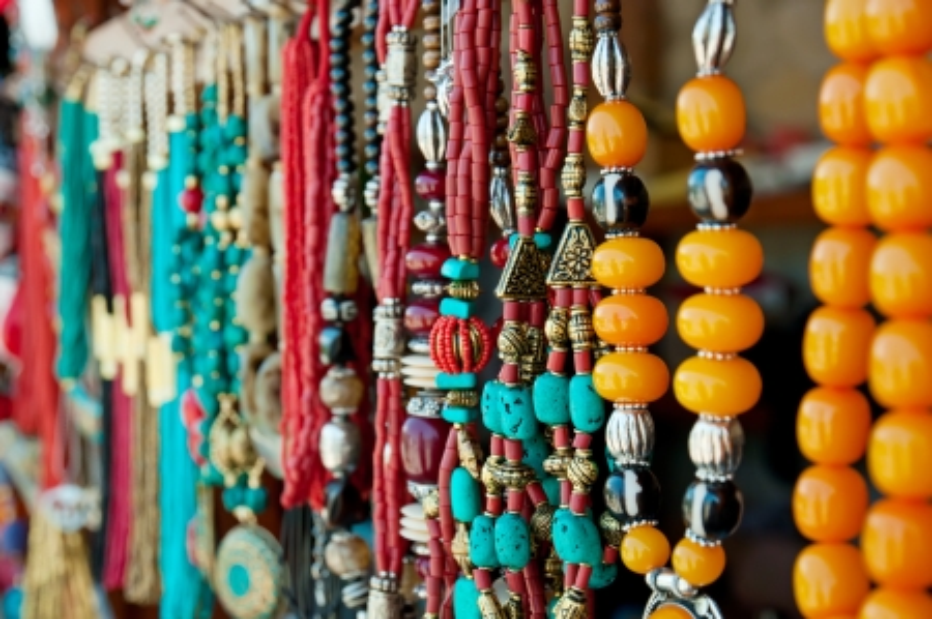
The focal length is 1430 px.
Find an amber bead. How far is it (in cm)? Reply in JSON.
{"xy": [721, 321], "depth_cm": 41.7}
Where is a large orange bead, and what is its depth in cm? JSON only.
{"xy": [719, 257], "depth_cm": 41.6}
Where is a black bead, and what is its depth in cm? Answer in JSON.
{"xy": [719, 191], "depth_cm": 41.5}
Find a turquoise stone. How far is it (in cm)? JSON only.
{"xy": [512, 541], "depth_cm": 47.3}
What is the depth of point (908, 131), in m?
0.38
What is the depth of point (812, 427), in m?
0.40
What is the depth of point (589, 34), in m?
0.46
